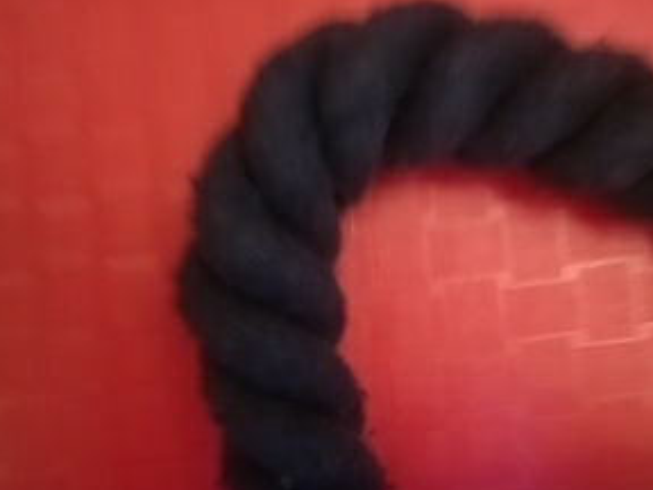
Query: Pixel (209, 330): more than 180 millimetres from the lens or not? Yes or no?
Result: no
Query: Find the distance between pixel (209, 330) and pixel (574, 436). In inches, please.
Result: approximately 1.9 inches
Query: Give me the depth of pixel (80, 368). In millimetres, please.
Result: approximately 94 millimetres
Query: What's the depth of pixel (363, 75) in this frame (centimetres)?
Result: approximately 7.9 centimetres
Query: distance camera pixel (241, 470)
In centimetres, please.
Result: approximately 7.9 centimetres
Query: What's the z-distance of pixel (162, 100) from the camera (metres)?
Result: approximately 0.097 metres
